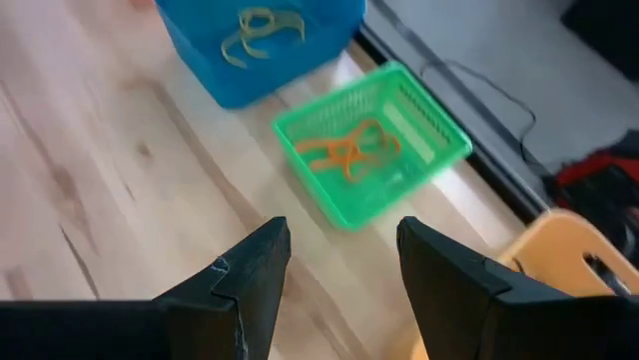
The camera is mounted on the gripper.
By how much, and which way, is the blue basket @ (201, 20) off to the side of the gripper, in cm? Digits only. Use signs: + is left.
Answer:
13.9
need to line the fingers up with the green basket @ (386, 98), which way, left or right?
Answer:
right
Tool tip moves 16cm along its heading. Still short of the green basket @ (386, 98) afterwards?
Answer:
Yes.
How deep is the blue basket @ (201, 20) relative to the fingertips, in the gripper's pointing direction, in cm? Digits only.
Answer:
29.6
